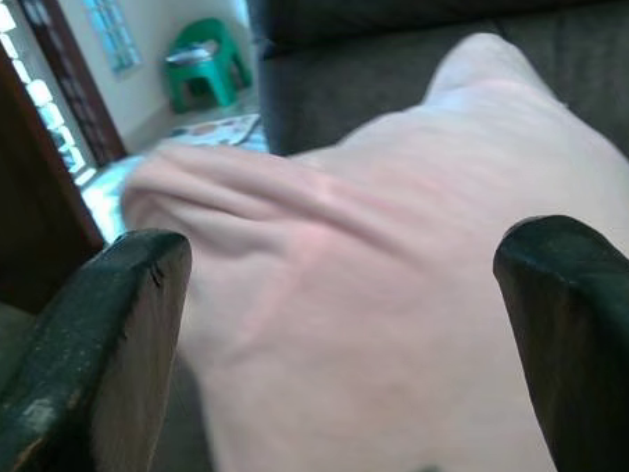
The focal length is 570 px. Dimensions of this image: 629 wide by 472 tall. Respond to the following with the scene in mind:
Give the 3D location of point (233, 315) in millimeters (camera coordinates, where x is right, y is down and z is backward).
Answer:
(-39, 38, -274)

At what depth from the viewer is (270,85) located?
25.69 inches

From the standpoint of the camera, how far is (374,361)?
0.256 m

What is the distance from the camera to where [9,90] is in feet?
3.357

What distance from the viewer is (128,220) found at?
311 millimetres

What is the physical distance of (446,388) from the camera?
9.98 inches

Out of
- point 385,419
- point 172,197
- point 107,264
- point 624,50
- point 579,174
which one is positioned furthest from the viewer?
point 624,50

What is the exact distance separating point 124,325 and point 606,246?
0.069 metres

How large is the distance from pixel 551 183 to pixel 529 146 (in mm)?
36

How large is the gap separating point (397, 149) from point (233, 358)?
14.9 centimetres

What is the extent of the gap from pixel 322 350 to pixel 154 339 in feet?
0.607

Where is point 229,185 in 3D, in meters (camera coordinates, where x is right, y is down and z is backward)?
(-0.044, -0.027, -0.287)

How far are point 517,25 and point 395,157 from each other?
32.7 cm

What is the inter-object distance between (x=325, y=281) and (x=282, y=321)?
28 mm

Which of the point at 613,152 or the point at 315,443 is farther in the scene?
the point at 613,152

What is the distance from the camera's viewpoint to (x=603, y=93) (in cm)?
52.9

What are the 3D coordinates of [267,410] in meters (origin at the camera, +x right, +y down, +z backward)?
(-0.022, 0.080, -0.260)

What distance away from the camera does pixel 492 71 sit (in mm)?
454

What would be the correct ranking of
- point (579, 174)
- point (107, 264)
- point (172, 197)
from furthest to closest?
point (579, 174) → point (172, 197) → point (107, 264)

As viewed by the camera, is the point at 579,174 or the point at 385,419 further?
the point at 579,174

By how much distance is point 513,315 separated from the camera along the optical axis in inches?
3.98

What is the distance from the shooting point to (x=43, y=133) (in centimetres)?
108.9

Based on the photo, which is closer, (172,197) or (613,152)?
(172,197)
